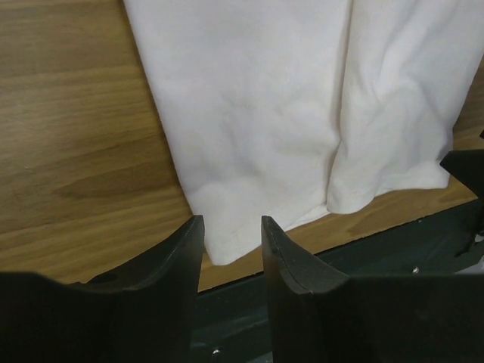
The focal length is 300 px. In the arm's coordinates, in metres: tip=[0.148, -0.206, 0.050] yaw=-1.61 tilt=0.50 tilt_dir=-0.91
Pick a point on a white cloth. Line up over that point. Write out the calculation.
White cloth: pixel (303, 109)
Spot straight below the gripper: (211, 189)
Error right in the image ~ 0.056 m
Error up in the image ~ 0.041 m
Image right, in the arm's axes = (cos(yaw), sin(yaw)) = (cos(-1.61), sin(-1.61)) = (-0.039, -0.999)
Image up, in the arm's axes = (-sin(yaw), cos(yaw)) = (0.999, -0.039)
Move = error right * image right + error up * image up = 0.056 * (-0.039, -0.999) + 0.041 * (0.999, -0.039) = (0.039, -0.058) m
Goal = tip + move = (0.148, -0.206) + (0.039, -0.058) = (0.187, -0.264) m
Distance to move = sqrt(0.039**2 + (-0.058)**2) = 0.070 m
Lined up to begin with (within 0.02 m)? 0.070 >= 0.02, so no
